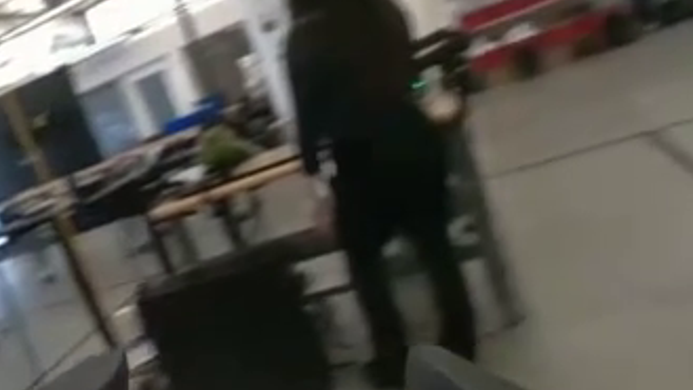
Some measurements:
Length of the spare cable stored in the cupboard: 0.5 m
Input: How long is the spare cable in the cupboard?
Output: 0.5 m
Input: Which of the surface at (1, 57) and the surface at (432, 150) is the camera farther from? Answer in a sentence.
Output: The surface at (1, 57) is further.
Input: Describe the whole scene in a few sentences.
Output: The photo is a blurry, tilted view of a large indoor space that looks like a workshop or lab. A person in dark clothes stands near the middle, beside a large dark object. Cluttered tables fill the left side, and there is open grey floor on the right.
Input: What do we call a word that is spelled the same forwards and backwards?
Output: It is called a palindrome.
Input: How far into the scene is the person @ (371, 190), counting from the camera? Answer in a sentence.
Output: That's 6.9ft.
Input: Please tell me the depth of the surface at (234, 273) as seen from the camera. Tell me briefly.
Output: About 8.3ft.
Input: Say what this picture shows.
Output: It shows a blurred view of a person in dark clothing standing in a workshop-like room with cluttered tables.
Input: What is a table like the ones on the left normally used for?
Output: Holding things or working on
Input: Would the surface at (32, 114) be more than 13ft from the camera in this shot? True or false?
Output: false
